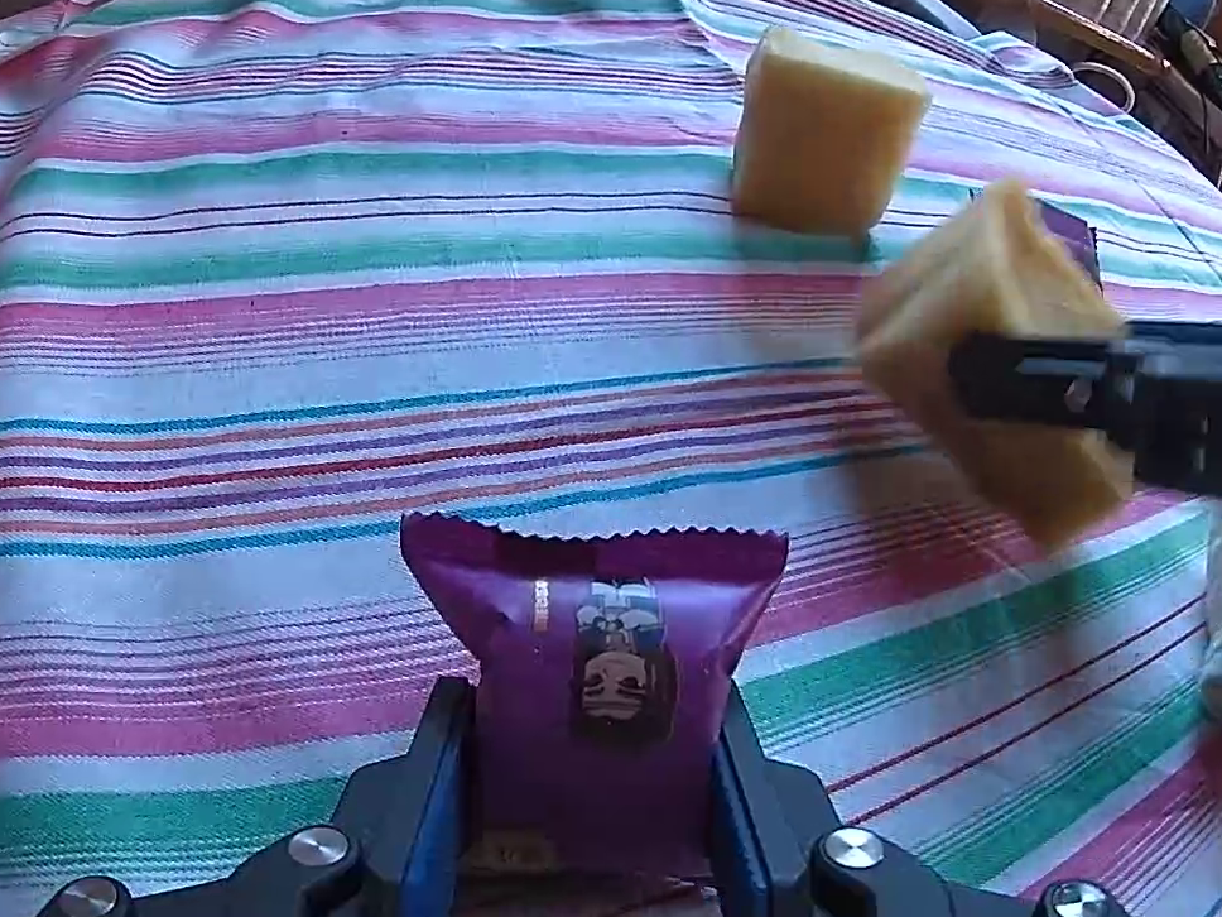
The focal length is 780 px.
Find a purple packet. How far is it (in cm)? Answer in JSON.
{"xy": [610, 647], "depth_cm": 9.7}
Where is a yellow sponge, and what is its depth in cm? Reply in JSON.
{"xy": [989, 270], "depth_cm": 15.9}
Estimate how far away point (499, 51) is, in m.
0.271
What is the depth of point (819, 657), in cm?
15.0
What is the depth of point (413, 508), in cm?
14.9
